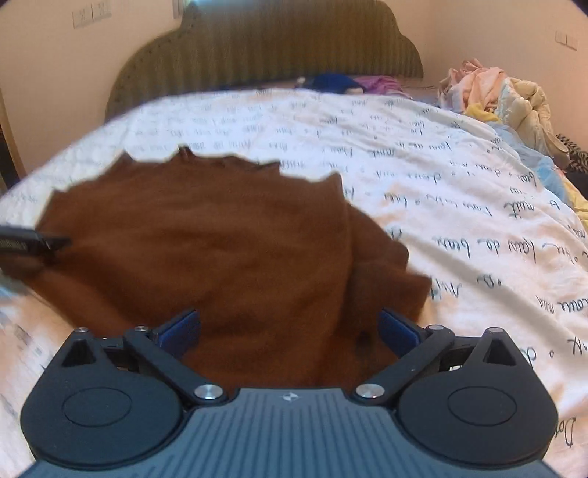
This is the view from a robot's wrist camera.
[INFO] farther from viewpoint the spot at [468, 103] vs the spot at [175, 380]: The spot at [468, 103]
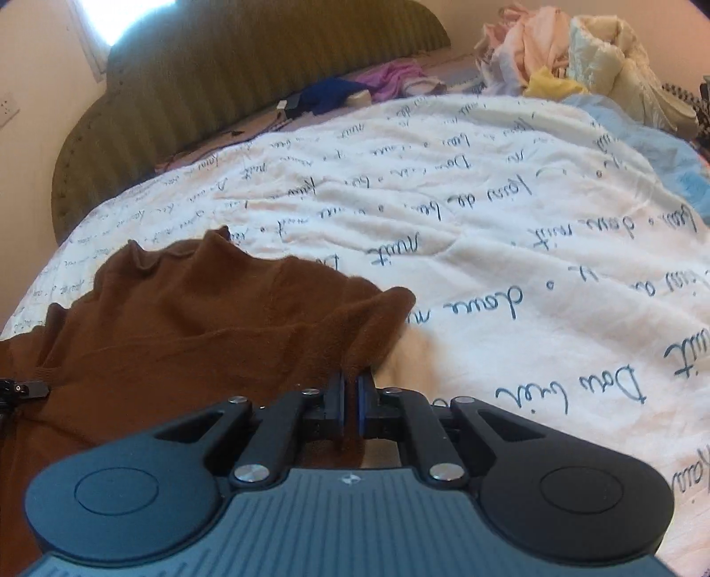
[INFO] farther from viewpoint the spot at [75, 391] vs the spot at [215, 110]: The spot at [215, 110]
